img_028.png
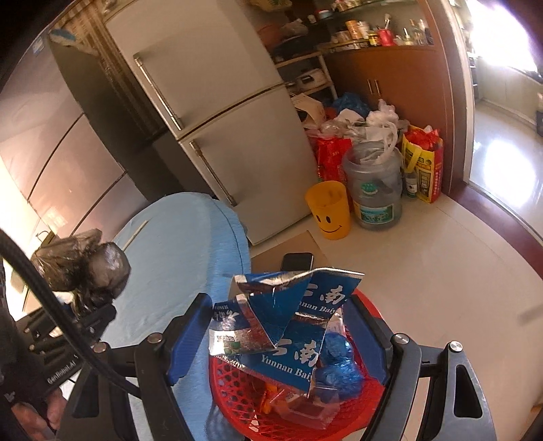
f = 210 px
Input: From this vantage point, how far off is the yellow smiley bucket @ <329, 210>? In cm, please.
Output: 86.0 centimetres
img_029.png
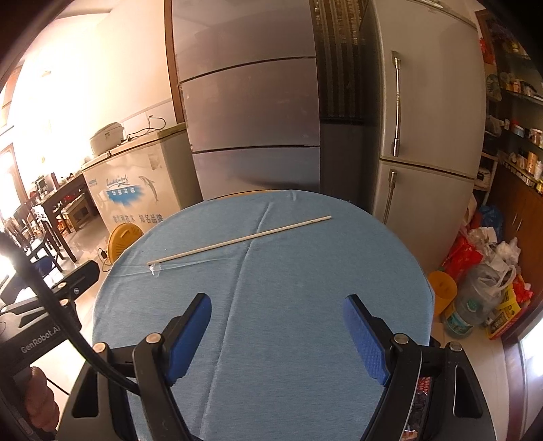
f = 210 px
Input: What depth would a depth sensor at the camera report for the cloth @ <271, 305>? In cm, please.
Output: 39.3 centimetres
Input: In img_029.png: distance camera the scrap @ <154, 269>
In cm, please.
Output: 49.4 centimetres
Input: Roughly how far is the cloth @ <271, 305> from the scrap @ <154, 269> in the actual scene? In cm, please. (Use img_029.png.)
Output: 33.8 centimetres
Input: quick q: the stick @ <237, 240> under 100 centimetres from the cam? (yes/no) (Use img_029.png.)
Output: Yes
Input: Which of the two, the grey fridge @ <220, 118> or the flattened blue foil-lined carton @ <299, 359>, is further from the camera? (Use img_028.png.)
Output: The grey fridge
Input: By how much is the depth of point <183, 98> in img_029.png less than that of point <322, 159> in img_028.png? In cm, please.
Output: 26.3 centimetres
